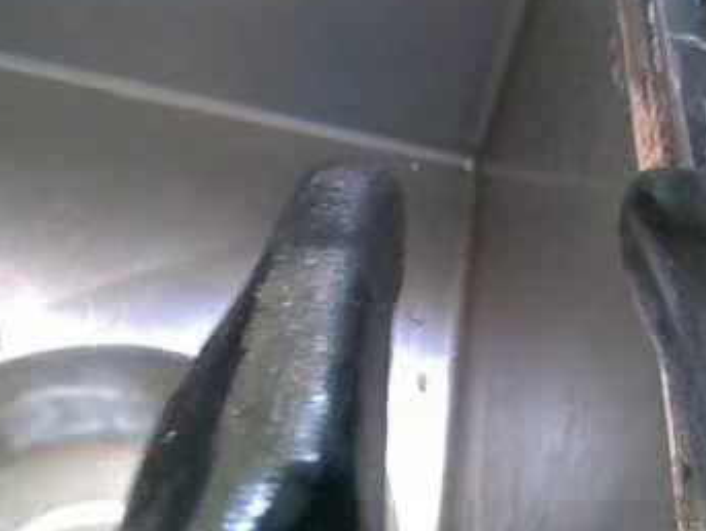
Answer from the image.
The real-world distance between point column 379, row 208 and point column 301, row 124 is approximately 0.404 m.
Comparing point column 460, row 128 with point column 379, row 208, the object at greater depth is point column 460, row 128.
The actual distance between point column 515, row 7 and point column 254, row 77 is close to 0.157 m.
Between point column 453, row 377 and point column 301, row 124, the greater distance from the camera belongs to point column 301, row 124.
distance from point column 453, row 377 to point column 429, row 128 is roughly 0.154 m
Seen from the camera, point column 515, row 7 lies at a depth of 0.385 m.
